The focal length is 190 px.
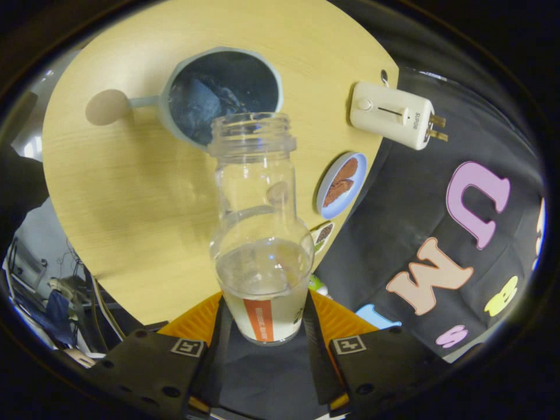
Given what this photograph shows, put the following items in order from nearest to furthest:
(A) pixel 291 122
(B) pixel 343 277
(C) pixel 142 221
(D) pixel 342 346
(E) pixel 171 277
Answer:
(D) pixel 342 346
(C) pixel 142 221
(A) pixel 291 122
(E) pixel 171 277
(B) pixel 343 277

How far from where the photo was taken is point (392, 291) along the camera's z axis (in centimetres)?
69.0

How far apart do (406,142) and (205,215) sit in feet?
1.290

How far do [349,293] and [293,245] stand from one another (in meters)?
0.944

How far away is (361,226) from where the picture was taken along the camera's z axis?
0.810 meters

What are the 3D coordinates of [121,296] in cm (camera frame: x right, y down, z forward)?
(-33.0, 20.5, 25.1)

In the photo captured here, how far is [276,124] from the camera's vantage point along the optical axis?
0.076m

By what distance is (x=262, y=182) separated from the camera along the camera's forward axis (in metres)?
0.083

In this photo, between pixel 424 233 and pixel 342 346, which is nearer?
pixel 342 346

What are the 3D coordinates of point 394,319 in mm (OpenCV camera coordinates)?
(578, 602, 657)

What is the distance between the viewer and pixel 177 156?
20.0 cm

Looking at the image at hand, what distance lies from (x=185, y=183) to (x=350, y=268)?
2.806ft

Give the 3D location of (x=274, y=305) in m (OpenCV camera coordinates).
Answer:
(-0.002, 0.061, 0.094)

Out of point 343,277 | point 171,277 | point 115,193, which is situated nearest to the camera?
point 115,193

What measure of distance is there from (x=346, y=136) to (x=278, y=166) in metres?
0.382

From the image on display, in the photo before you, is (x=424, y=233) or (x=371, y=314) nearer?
(x=424, y=233)

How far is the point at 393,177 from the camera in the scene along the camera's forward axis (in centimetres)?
69.3

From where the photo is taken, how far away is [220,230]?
0.311ft

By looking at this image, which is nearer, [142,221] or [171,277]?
[142,221]

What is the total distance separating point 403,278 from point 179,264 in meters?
0.851

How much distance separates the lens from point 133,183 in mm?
181

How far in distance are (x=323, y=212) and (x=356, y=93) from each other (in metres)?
0.340

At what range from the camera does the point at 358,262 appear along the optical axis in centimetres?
81.9
